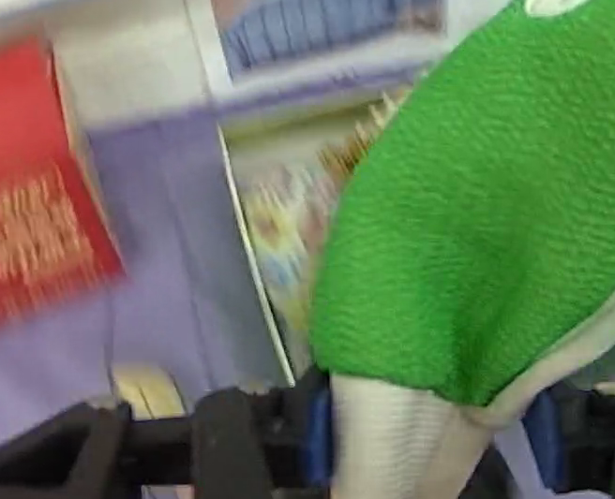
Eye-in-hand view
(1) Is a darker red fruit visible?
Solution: No.
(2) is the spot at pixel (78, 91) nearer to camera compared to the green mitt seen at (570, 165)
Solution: No.
